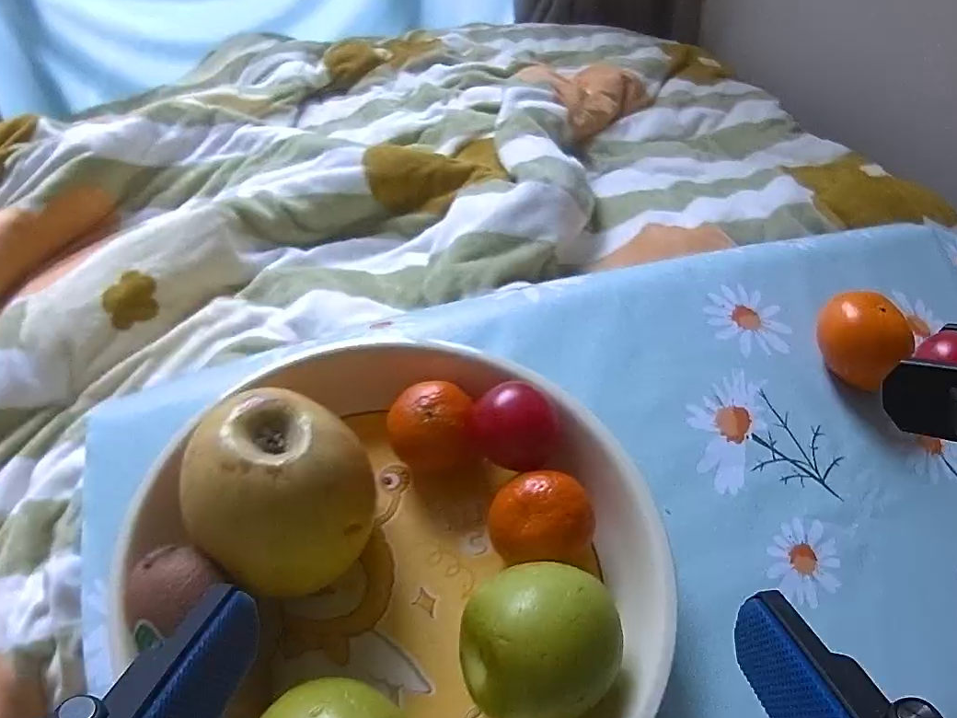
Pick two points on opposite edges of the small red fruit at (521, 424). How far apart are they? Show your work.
Actual size ≈ 3.2 cm
Edges: (474, 439), (558, 414)
Size in pixels = sqrt((558 - 474)^2 + (439 - 414)^2) = 88 px
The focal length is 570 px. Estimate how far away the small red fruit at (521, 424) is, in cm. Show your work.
Distance = focal length * actual size / size in pixels = 570 * 3.2 / 88 = 20.7 cm
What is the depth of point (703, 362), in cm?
27.5
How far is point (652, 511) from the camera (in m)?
0.191
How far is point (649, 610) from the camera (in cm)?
17.7
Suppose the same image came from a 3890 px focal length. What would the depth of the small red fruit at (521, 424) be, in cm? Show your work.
Distance = focal length * actual size / size in pixels = 3890 * 3.2 / 88 = 141.5 cm
